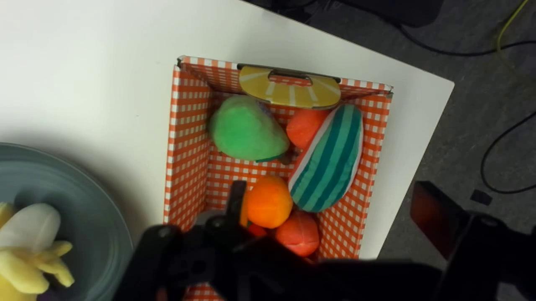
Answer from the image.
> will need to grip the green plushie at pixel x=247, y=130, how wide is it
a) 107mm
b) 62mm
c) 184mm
b)
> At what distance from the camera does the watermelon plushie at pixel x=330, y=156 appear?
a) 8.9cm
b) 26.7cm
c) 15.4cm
b)
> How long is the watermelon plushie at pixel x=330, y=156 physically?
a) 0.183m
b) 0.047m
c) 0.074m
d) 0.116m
d)
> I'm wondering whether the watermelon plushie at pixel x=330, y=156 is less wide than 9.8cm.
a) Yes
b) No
a)
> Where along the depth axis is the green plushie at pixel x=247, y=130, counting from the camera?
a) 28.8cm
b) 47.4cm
a)
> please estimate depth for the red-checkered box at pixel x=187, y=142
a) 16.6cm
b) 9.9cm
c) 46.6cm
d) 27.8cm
d)
